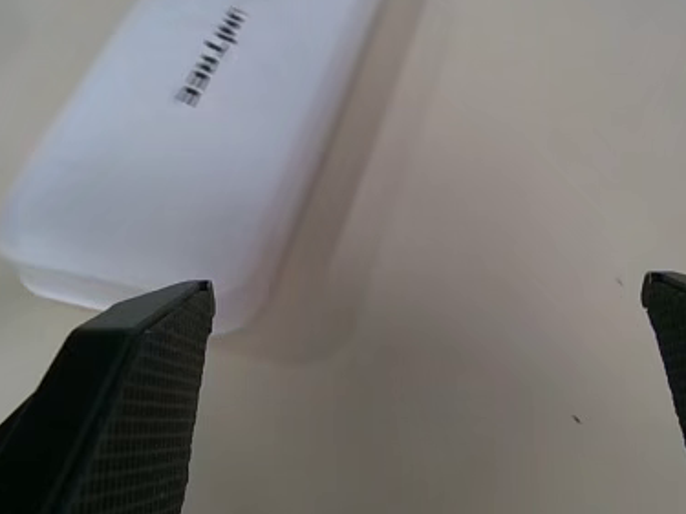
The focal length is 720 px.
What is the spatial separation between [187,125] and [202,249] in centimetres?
4.0

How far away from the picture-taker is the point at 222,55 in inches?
8.16

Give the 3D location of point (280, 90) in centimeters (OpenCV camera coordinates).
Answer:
(-1.7, -4.6, 20.0)

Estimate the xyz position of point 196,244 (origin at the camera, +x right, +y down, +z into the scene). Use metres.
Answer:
(-0.035, -0.003, 0.174)

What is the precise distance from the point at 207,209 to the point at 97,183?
1.18 inches

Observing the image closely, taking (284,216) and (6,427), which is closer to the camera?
(6,427)

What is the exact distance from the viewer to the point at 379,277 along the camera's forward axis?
7.89 inches

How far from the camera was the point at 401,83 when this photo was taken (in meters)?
0.24

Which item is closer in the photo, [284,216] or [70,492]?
[70,492]

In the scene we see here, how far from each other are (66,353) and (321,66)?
14.8 cm

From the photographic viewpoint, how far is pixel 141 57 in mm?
208

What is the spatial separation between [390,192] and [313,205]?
2.3cm

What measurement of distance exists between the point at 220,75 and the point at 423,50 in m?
0.08

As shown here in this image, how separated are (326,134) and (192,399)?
131 millimetres

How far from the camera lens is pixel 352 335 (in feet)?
0.62

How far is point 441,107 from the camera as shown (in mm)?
234

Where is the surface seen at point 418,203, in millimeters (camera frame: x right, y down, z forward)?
(23, -16, 214)

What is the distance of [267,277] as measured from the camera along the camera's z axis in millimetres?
186

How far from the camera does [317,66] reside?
20.5cm

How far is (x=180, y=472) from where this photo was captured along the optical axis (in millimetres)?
90
